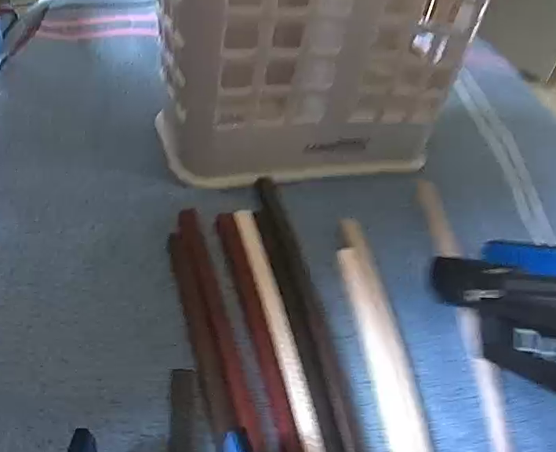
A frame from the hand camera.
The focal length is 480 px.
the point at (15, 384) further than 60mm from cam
yep

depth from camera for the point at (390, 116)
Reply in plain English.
From the viewpoint of this photo, the point at (390, 116) is 224mm away.

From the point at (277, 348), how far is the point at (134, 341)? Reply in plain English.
The point at (277, 348) and the point at (134, 341) sit about 49mm from each other.

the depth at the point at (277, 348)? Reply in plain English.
The point at (277, 348) appears at a camera distance of 162mm.

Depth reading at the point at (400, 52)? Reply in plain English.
The point at (400, 52) appears at a camera distance of 196mm.

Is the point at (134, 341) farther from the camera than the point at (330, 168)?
nope

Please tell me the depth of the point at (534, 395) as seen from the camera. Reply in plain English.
In this image, the depth of the point at (534, 395) is roughly 173mm.

